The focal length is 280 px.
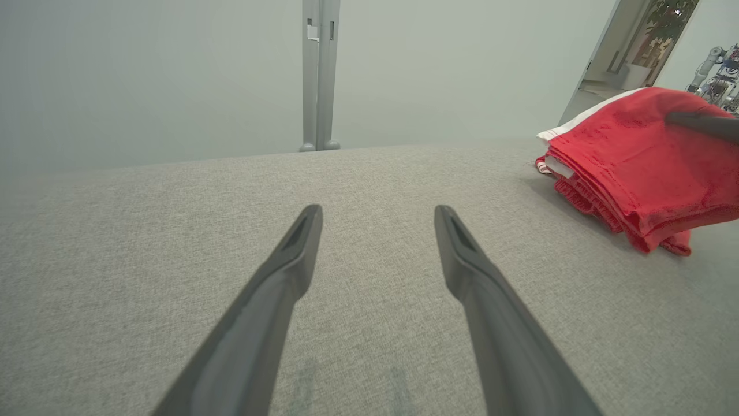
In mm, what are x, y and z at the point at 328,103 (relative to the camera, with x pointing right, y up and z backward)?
(-98, 226, -664)

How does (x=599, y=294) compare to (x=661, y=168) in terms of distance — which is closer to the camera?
(x=599, y=294)

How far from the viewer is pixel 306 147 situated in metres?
0.691

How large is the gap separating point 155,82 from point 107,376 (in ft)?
1.747

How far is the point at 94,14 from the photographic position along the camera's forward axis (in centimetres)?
40.4

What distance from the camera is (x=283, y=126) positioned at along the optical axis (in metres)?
0.639

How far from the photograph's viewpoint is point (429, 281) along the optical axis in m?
0.204

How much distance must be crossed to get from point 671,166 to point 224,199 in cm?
43.1

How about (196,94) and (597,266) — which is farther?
(196,94)

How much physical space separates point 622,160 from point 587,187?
0.044 metres

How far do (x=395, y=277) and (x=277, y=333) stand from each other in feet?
0.465

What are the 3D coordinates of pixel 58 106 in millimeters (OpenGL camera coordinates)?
(-526, 157, -442)

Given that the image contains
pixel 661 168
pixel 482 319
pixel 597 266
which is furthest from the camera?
pixel 661 168

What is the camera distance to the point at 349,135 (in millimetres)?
737

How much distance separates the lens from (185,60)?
493 millimetres

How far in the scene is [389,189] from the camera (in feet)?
0.986

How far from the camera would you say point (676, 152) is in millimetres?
264

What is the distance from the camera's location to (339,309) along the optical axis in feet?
0.578

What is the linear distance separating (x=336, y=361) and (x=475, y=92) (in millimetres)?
874

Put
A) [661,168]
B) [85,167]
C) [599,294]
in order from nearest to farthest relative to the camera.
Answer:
[599,294] → [661,168] → [85,167]

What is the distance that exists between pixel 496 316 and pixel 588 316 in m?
0.196

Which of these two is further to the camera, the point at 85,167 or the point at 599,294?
the point at 85,167

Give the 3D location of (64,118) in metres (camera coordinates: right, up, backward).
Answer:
(-0.528, 0.139, -0.455)
